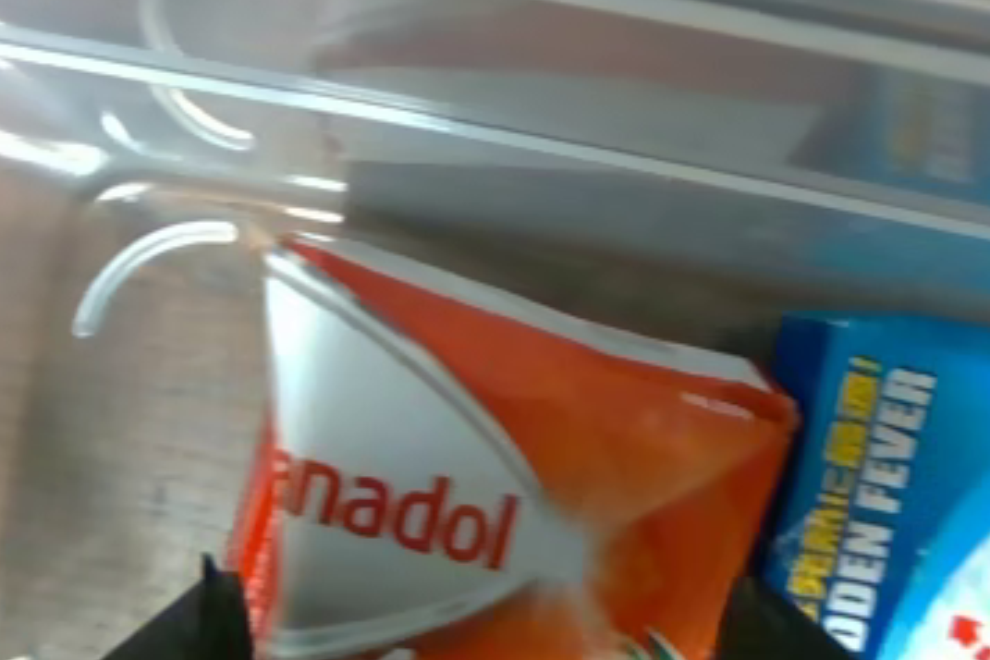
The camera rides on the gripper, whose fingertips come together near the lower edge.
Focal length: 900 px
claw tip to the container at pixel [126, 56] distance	4.4 in
